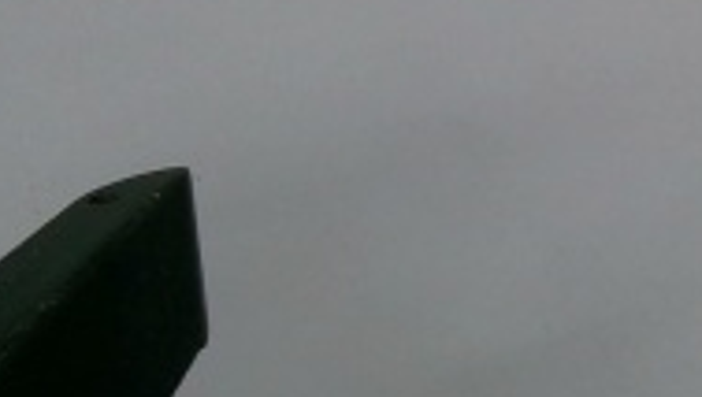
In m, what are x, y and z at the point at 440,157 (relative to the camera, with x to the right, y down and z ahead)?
(0.022, -0.010, 0.195)

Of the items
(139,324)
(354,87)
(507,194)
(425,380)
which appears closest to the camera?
(139,324)

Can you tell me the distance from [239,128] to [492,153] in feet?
0.204

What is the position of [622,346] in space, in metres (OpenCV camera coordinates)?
(0.056, 0.031, 0.162)

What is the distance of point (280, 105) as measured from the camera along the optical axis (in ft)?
0.679

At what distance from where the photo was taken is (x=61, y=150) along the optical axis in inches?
7.90

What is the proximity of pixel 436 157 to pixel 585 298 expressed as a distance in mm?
50

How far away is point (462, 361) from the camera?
16.3 centimetres

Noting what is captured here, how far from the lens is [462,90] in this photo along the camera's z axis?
20.7 centimetres

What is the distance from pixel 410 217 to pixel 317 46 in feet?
0.201

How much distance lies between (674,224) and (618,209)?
0.044 ft

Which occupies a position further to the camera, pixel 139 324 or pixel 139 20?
pixel 139 20

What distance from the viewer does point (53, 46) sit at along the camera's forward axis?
22.2 centimetres

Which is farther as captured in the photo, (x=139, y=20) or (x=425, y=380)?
(x=139, y=20)

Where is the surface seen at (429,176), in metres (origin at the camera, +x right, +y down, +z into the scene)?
(0.019, -0.005, 0.191)

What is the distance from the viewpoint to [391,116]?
0.203m

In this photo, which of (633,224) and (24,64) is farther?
(24,64)

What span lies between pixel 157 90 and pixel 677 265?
0.134 meters

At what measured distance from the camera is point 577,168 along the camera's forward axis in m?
0.191

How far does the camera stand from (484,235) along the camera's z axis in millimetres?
181

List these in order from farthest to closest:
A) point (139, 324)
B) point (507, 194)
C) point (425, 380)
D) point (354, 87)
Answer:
point (354, 87) > point (507, 194) > point (425, 380) > point (139, 324)

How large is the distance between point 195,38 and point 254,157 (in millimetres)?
46

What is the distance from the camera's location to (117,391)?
0.082 meters
